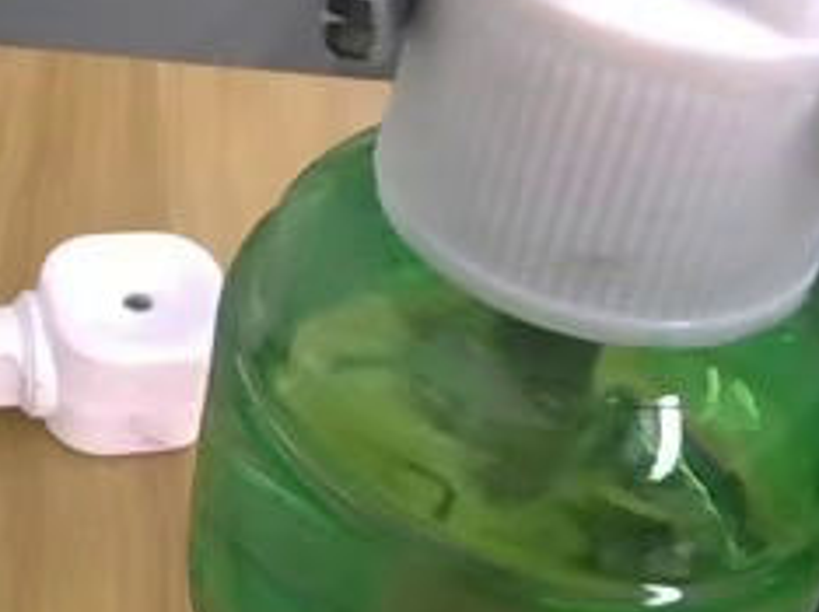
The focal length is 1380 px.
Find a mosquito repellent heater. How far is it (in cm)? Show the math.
Pixel: (117, 347)
Endpoints: (101, 236), (101, 456)
Span in pixels = 456 − 236 = 220 px
Physical span ≈ 6.7 cm
Distance = focal length × physical span / span in pixels = 1380 × 6.7 / 220 = 42.0 cm
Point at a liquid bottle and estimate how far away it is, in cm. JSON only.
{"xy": [526, 519], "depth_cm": 8.8}
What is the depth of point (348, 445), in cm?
9.1
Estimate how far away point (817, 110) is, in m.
0.076
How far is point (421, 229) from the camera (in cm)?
8.8
